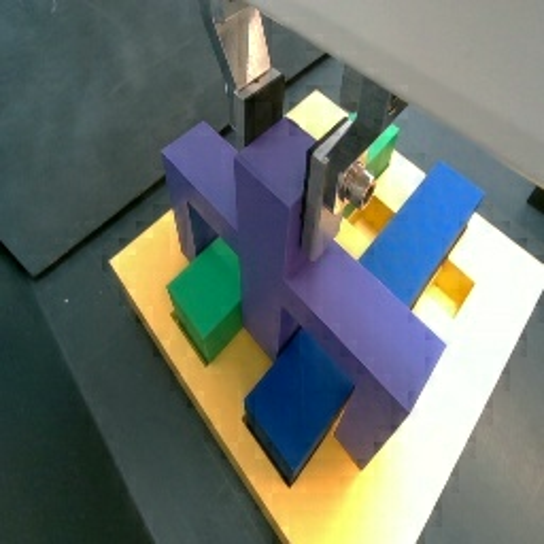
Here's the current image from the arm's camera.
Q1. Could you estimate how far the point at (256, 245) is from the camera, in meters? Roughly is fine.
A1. 0.15

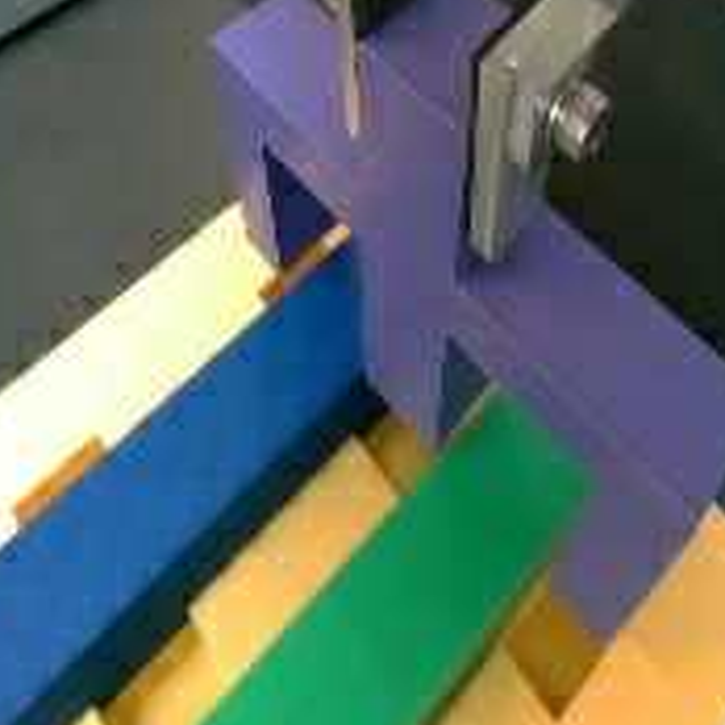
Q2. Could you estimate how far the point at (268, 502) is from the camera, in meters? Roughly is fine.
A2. 0.22

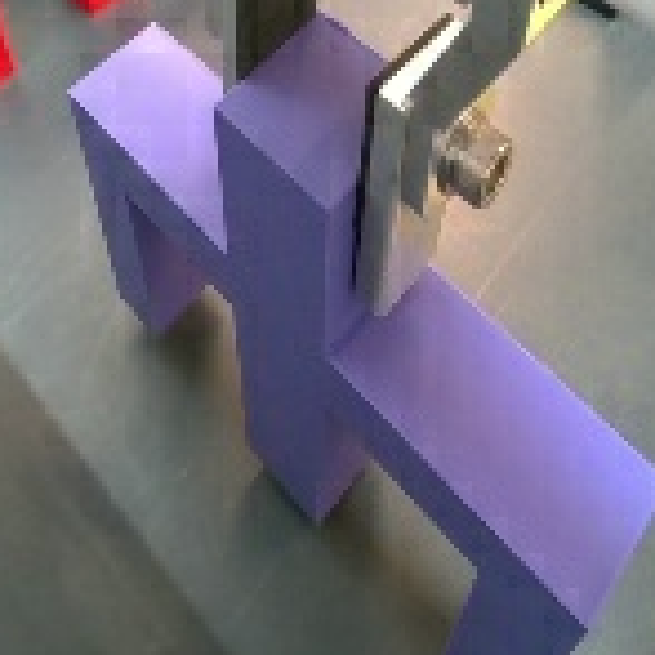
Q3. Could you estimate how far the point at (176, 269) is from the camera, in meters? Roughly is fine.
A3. 0.23

